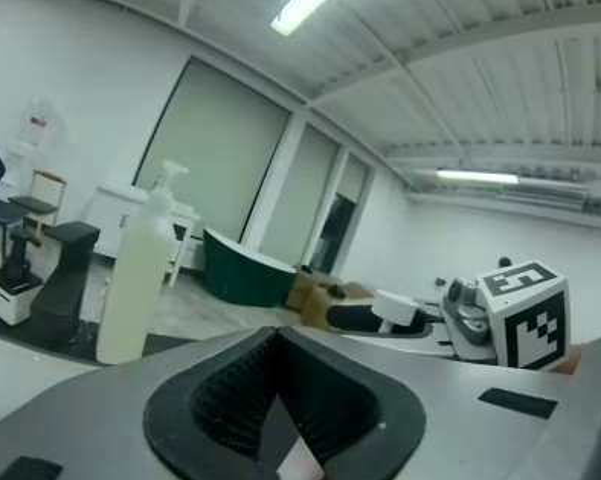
Operator: which is nearer, point (x=212, y=177) or point (x=348, y=122)
Robot: point (x=212, y=177)
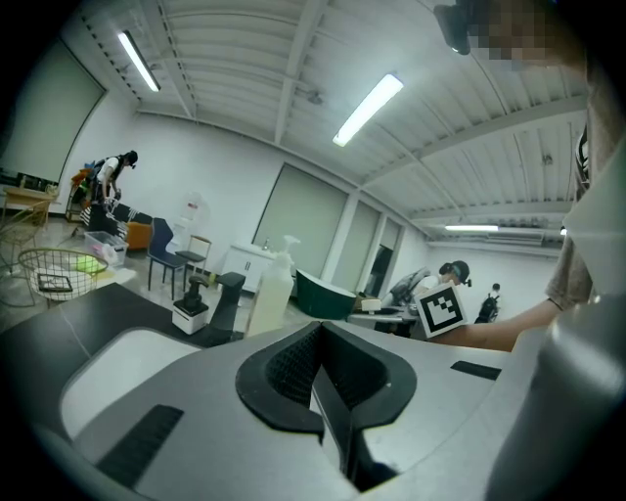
Operator: which is nearer, point (x=380, y=223) or point (x=313, y=213)
Robot: point (x=313, y=213)
